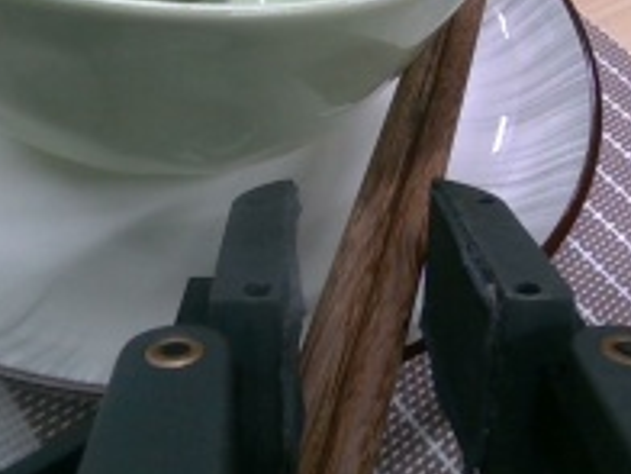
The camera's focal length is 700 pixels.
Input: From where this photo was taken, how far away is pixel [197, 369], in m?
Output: 0.07
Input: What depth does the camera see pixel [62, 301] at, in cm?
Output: 13
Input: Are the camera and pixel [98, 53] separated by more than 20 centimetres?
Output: No
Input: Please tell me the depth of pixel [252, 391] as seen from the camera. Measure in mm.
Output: 75
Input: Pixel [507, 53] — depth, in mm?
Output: 172
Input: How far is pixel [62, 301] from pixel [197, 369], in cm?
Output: 8
